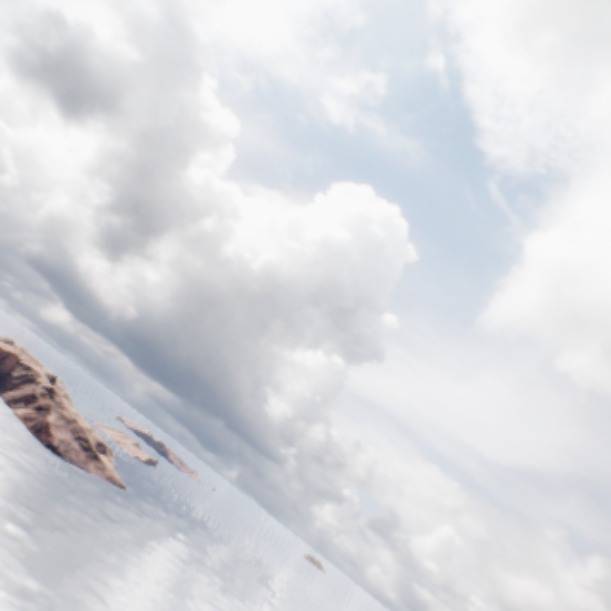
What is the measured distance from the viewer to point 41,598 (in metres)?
61.0

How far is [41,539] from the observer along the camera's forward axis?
251 ft

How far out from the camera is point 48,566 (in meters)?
70.2

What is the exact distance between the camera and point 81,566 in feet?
255

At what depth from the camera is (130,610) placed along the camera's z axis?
7604 cm
